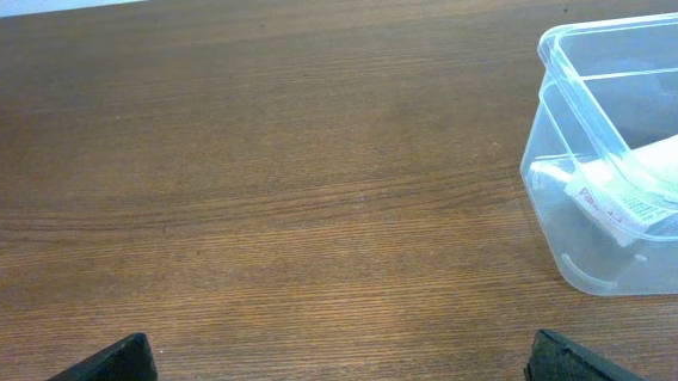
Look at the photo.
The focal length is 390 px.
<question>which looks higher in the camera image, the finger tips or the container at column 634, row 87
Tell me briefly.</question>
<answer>The container at column 634, row 87 is higher in the camera image.</answer>
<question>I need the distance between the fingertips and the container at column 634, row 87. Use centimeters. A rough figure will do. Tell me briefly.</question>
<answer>About 26 cm straight-line.</answer>
